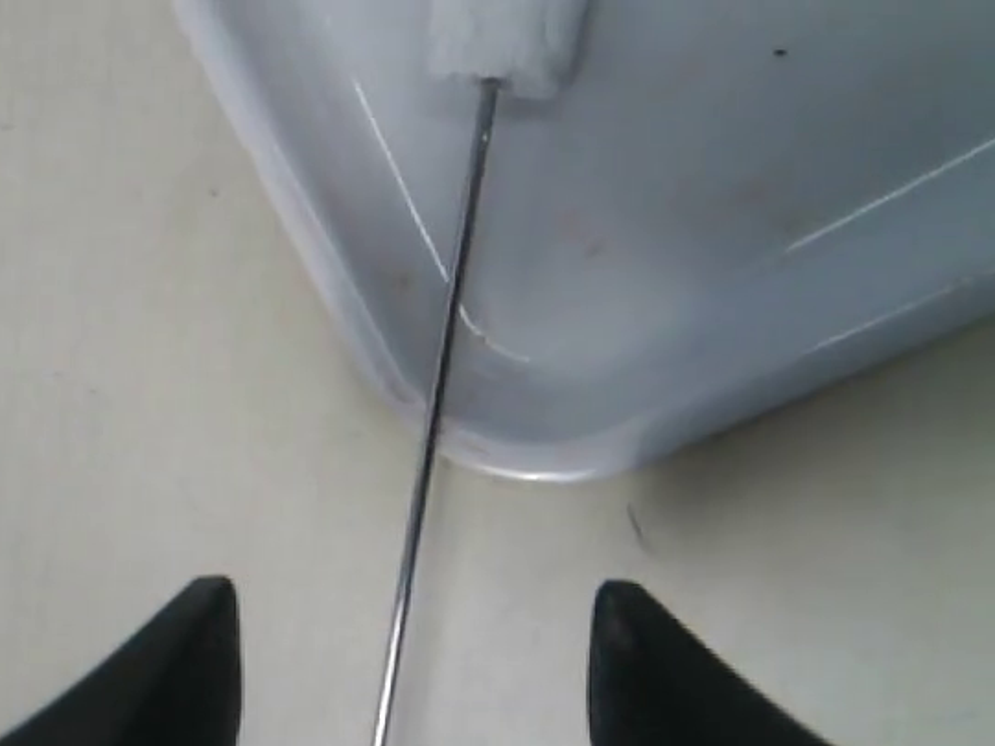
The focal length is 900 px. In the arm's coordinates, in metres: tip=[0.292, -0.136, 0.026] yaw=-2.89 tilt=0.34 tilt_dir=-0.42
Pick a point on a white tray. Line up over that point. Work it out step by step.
White tray: at (752, 207)
Where the gripper would land: (474, 558)
Error right in the image ≈ 0.041 m
Error up in the image ≈ 0.058 m
Image right, in the arm's axes = (cos(yaw), sin(yaw)) = (cos(-2.89), sin(-2.89)) = (-0.969, -0.249)
Image up, in the arm's axes = (-sin(yaw), cos(yaw)) = (0.249, -0.969)
Move = error right × image right + error up × image up = 0.041 × (-0.969, -0.249) + 0.058 × (0.249, -0.969) = (-0.025, -0.066) m
New position = tip + move = (0.292, -0.136) + (-0.025, -0.066) = (0.267, -0.202) m
Distance to move = √((-0.025)² + (-0.066)²) = 0.071 m
Lined up before moving (within 0.02 m)? 0.071 ≥ 0.02, so no
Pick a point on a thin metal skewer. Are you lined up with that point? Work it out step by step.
Thin metal skewer: at (478, 157)
Where the gripper would land: (474, 558)
Error right in the image ≈ 0.000 m
Error up in the image ≈ 0.066 m
Image right, in the arm's axes = (cos(yaw), sin(yaw)) = (cos(-2.89), sin(-2.89)) = (-0.969, -0.249)
Image up, in the arm's axes = (-sin(yaw), cos(yaw)) = (0.249, -0.969)
Move = error right × image right + error up × image up = 0.000 × (-0.969, -0.249) + 0.066 × (0.249, -0.969) = (0.016, -0.064) m
New position = tip + move = (0.292, -0.136) + (0.016, -0.064) = (0.308, -0.200) m
Distance to move = √(0.016² + (-0.064)²) = 0.066 m
Lined up (within 0.02 m)? 0.066 ≥ 0.02, so no
